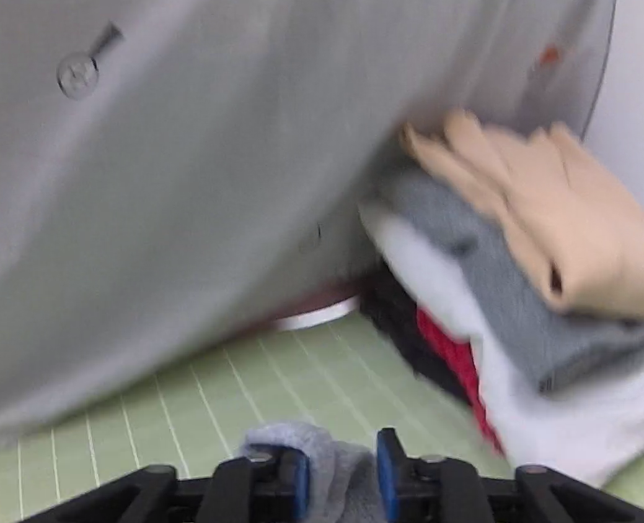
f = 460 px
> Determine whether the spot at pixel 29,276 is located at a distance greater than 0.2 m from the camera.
Yep.
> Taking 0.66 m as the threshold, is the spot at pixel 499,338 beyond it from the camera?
Nope.
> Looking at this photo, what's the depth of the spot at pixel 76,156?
0.279 m.
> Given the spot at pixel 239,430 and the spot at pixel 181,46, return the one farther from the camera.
The spot at pixel 239,430.
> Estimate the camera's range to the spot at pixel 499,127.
0.455 m.
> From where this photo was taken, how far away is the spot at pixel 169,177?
0.324 m.
